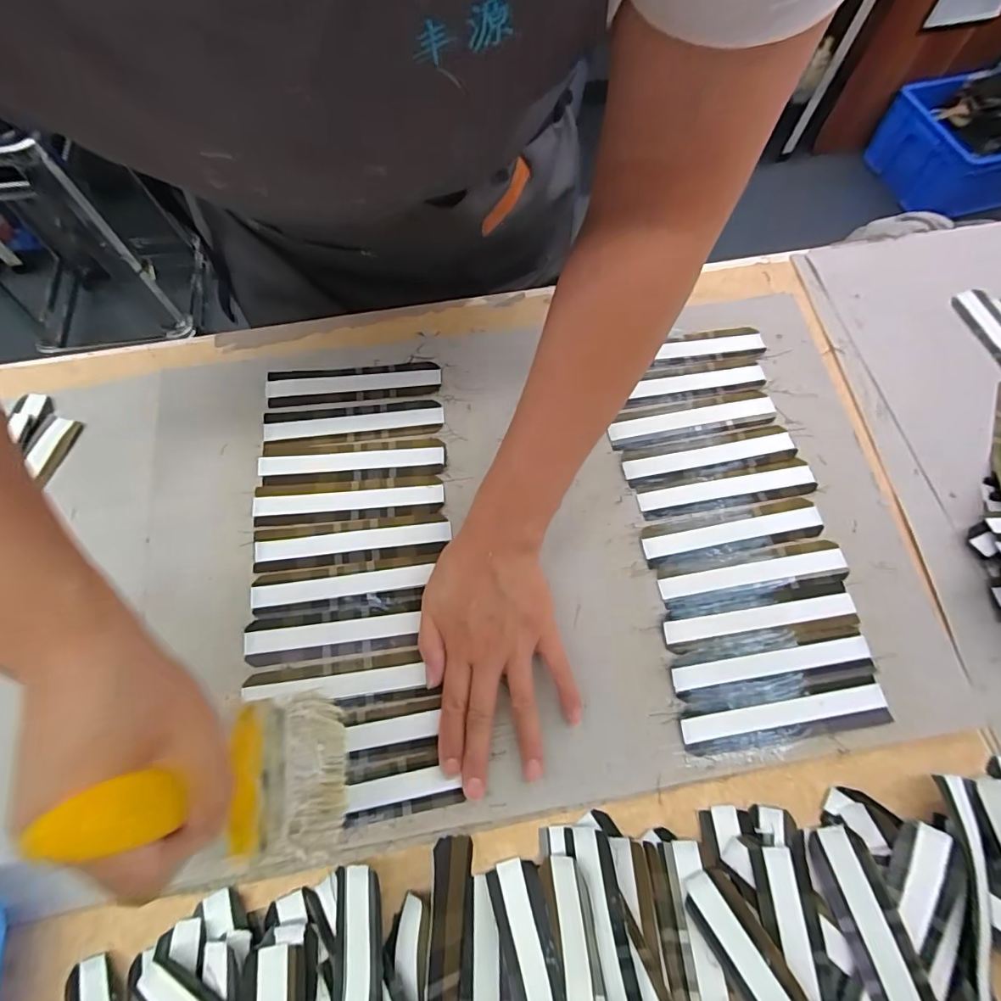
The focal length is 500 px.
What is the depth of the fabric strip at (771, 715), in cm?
33.9
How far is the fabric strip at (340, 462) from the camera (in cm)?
39.8
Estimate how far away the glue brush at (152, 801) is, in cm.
23.7
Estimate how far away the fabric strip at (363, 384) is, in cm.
42.4
